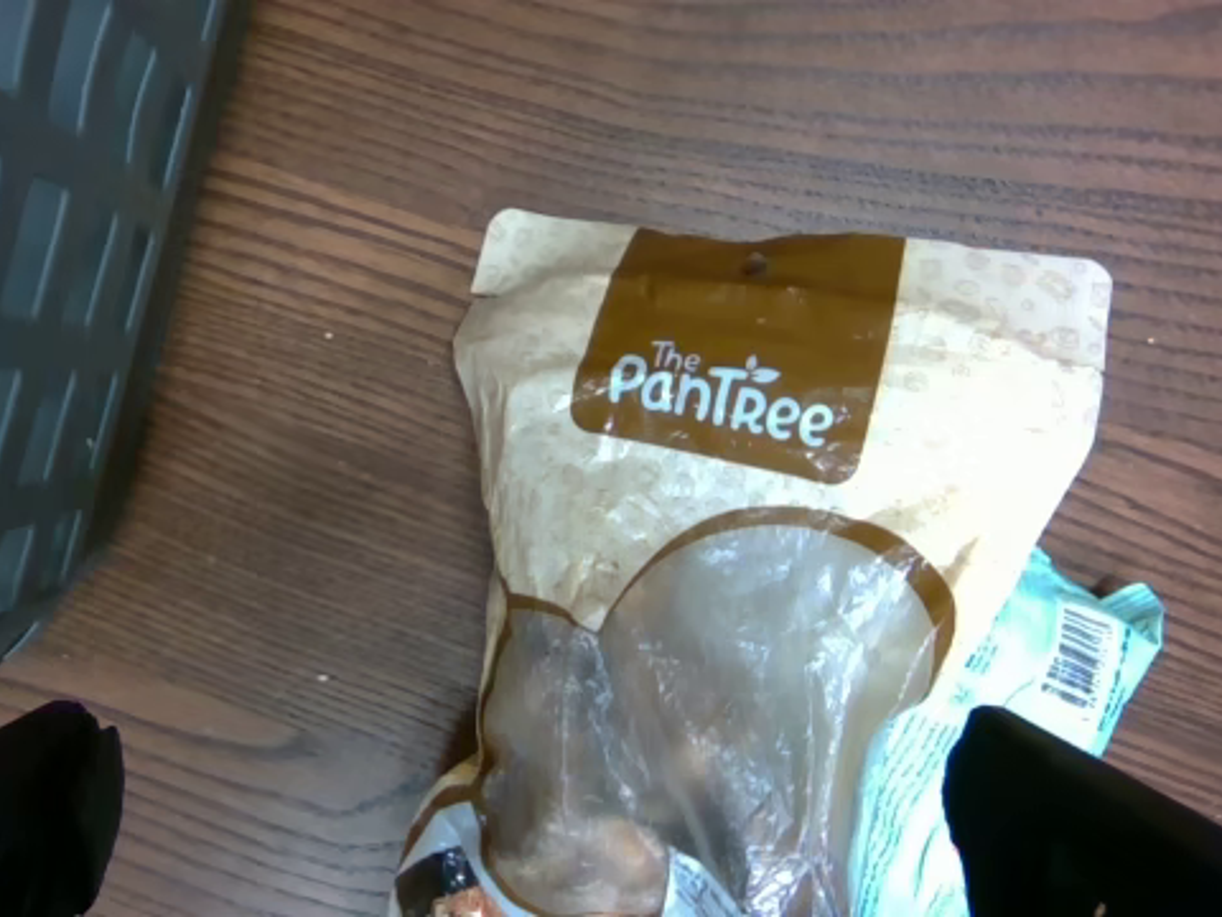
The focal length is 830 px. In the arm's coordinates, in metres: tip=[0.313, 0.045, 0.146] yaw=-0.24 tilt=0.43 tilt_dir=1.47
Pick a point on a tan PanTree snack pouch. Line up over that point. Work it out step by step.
Tan PanTree snack pouch: pixel (787, 411)
Going straight down, the gripper lands at: (529, 584)
Offset right in the picture ≈ 0.061 m
Offset up in the picture ≈ 0.043 m
Picture right, in the arm's axes = (cos(yaw), sin(yaw)) = (cos(-0.24), sin(-0.24)) = (0.971, -0.238)
Picture up, in the arm's axes = (-sin(yaw), cos(yaw)) = (0.238, 0.971)
Move = offset right · picture right + offset up · picture up = 0.061 · (0.971, -0.238) + 0.043 · (0.238, 0.971) = (0.069, 0.027) m
New position = tip + move = (0.313, 0.045) + (0.069, 0.027) = (0.382, 0.072) m
Distance to move = √(0.069² + 0.027²) = 0.074 m
Lined up to begin with (within 0.02 m)? 0.074 ≥ 0.02, so no
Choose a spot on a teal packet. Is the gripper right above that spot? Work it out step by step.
Teal packet: pixel (1057, 663)
Going straight down, the gripper lands at: (529, 584)
Offset right in the picture ≈ 0.138 m
Offset up in the picture ≈ -0.022 m
Picture right, in the arm's axes = (cos(yaw), sin(yaw)) = (cos(-0.24), sin(-0.24)) = (0.971, -0.238)
Picture up, in the arm's axes = (-sin(yaw), cos(yaw)) = (0.238, 0.971)
Move = offset right · picture right + offset up · picture up = 0.138 · (0.971, -0.238) + (-0.022) · (0.238, 0.971) = (0.129, -0.054) m
New position = tip + move = (0.313, 0.045) + (0.129, -0.054) = (0.442, -0.009) m
Distance to move = √(0.129² + (-0.054)²) = 0.140 m
Lined up (within 0.02 m)? 0.140 ≥ 0.02, so no
